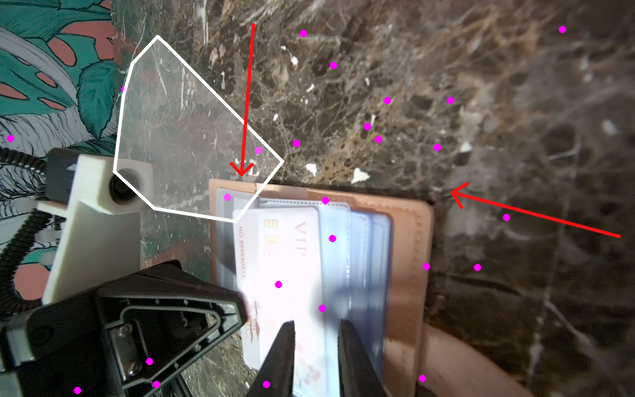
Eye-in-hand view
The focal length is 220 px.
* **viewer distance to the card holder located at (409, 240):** 3.0 inches
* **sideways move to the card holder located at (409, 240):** right 1.3 inches
